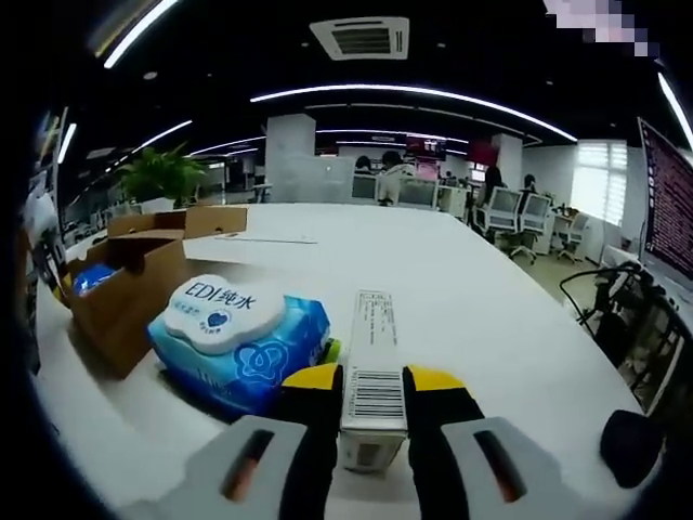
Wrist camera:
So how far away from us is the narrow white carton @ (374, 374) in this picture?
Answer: The estimated depth of the narrow white carton @ (374, 374) from the camera is 0.10 meters.
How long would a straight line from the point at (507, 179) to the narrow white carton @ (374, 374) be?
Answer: Taking depth into account, the point at (507, 179) and the narrow white carton @ (374, 374) are 5.74 meters apart.
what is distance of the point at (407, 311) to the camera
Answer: The distance between the lens and the point at (407, 311) is 0.27 meters.
